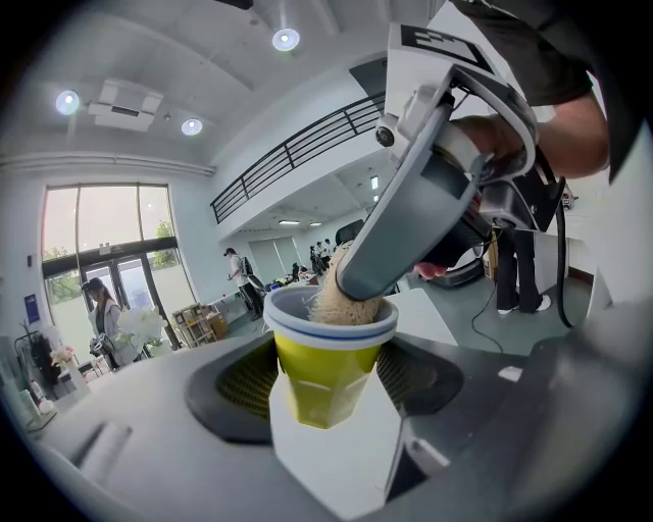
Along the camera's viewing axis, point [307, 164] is 2.84 m out.
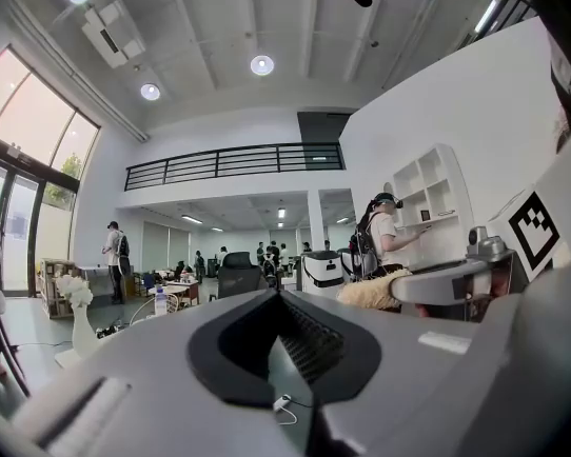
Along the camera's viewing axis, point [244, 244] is 6.58 m out.
